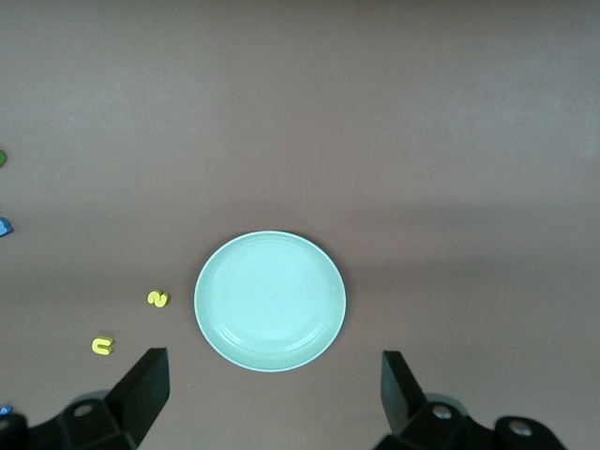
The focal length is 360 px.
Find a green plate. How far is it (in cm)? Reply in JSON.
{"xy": [270, 301], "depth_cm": 49.7}
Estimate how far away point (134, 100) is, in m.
0.444
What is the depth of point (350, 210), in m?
0.478
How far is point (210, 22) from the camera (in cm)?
42.8
